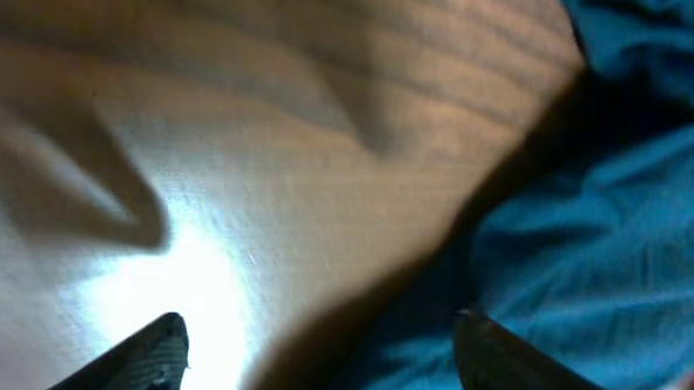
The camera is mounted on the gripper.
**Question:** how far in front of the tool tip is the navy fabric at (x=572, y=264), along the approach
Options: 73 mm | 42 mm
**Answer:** 73 mm

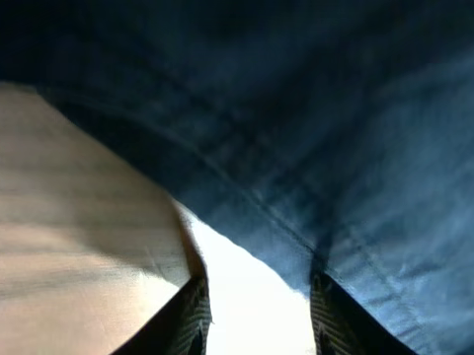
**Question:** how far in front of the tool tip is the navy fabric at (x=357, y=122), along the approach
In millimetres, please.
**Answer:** 5 mm

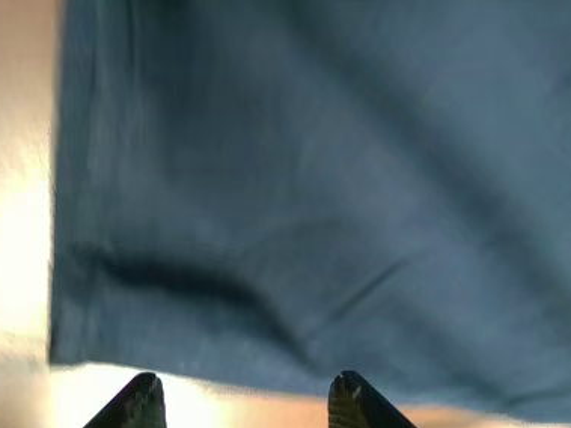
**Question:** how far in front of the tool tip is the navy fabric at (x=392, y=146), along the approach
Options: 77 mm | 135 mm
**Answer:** 135 mm

